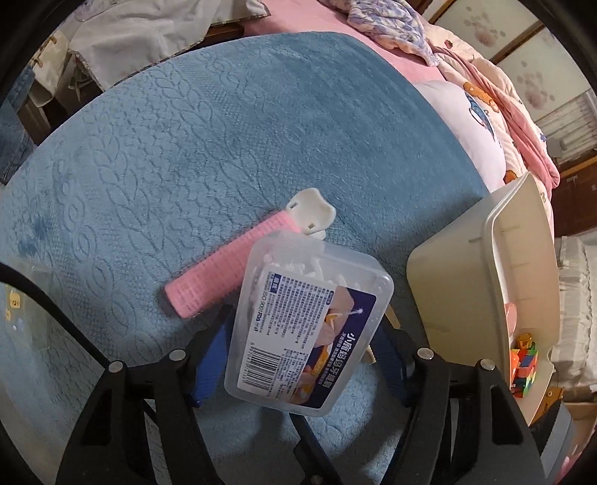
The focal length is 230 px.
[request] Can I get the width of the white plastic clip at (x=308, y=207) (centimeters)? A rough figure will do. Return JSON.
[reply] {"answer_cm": 3}
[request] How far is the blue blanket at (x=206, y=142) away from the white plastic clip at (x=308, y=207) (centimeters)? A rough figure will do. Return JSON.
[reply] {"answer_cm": 9}
